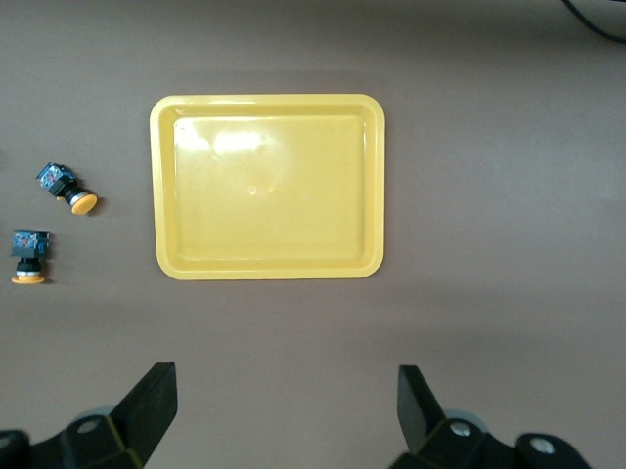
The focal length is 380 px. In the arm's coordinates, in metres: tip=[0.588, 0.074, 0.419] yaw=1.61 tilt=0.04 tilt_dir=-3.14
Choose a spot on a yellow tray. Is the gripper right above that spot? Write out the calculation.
Yellow tray: pixel (268, 181)
Going straight down, the gripper lands at: (305, 253)
Error right in the picture ≈ -0.055 m
Error up in the picture ≈ 0.111 m
Picture right, in the arm's axes = (cos(yaw), sin(yaw)) = (cos(1.61), sin(1.61)) = (-0.039, 0.999)
Picture up, in the arm's axes = (-sin(yaw), cos(yaw)) = (-0.999, -0.039)
Move = error right × picture right + error up × picture up = -0.055 × (-0.039, 0.999) + 0.111 × (-0.999, -0.039) = (-0.109, -0.059) m
Goal = tip + move = (0.588, 0.074) + (-0.109, -0.059) = (0.479, 0.015) m
Distance to move = √((-0.109)² + (-0.059)²) = 0.124 m
Lined up (within 0.02 m)? 0.124 ≥ 0.02, so no
